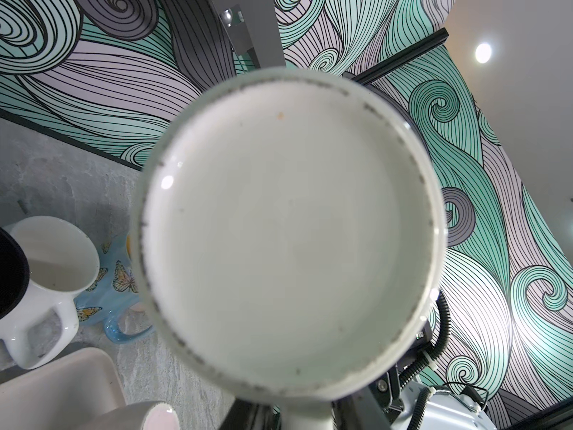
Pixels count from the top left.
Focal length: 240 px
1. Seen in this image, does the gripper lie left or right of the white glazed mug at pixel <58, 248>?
Right.
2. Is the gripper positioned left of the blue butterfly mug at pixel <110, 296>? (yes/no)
No.
